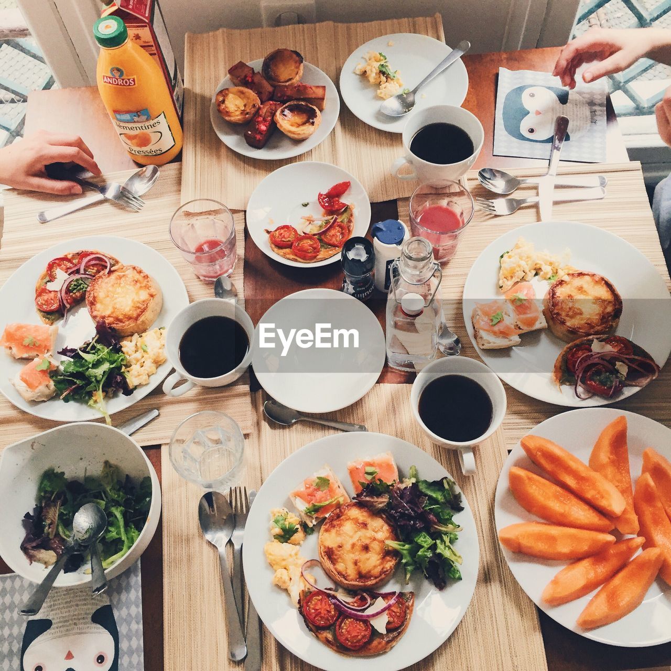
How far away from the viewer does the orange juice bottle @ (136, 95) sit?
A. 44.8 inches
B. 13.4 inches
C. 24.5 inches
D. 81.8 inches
A
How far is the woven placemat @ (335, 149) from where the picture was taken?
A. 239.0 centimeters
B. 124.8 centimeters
B
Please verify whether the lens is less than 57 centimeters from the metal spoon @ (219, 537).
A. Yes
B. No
B
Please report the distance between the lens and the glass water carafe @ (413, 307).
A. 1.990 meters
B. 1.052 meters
B
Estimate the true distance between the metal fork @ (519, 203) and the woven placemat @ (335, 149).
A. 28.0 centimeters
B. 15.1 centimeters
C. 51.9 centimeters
A
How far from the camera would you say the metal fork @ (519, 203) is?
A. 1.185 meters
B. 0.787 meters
A
